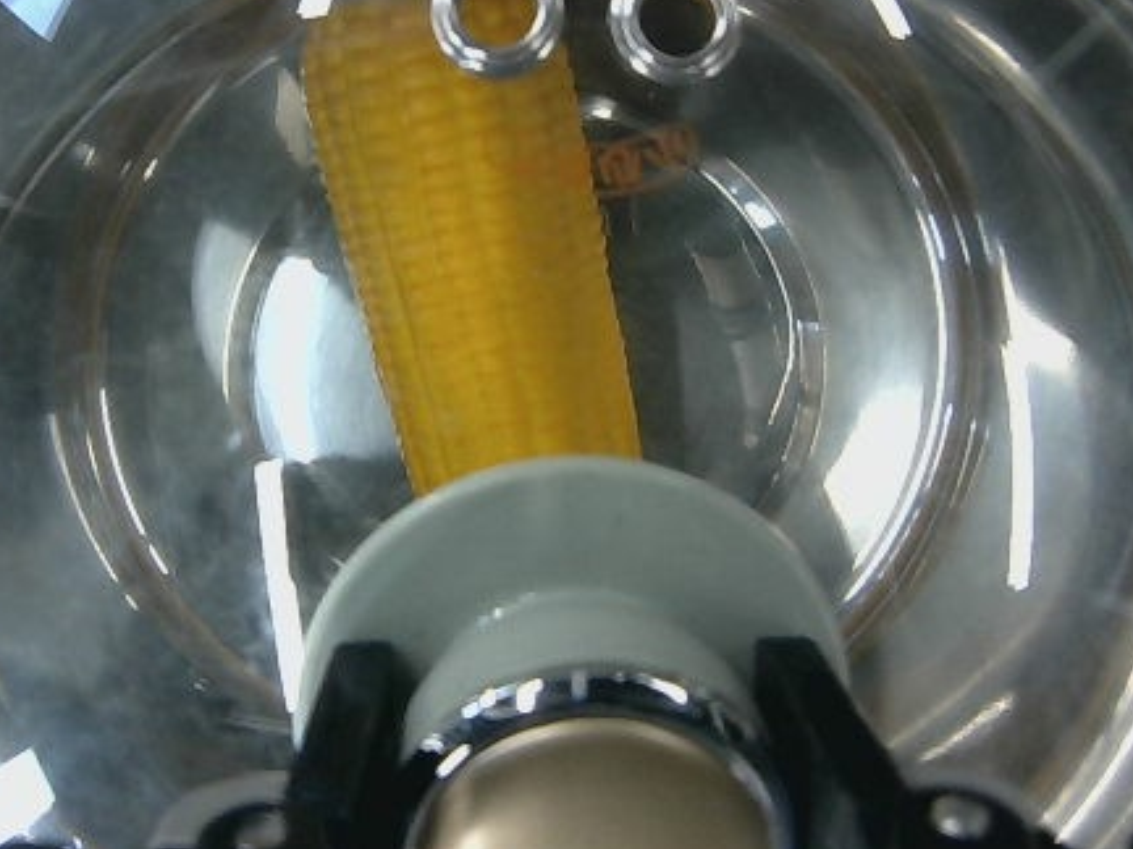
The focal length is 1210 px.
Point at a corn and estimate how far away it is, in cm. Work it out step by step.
Pixel: (478, 260)
Edge pixels: (344, 252), (596, 193)
Span in the image = √((596 − 344)² + (252 − 193)²) = 259 px
True span ≈ 4.8 cm
Distance from the camera = focal length × true span / span in the image = 1210 × 4.8 / 259 = 22.4 cm
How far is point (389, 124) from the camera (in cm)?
20.7
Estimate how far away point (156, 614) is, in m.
0.253
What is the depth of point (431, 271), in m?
0.215
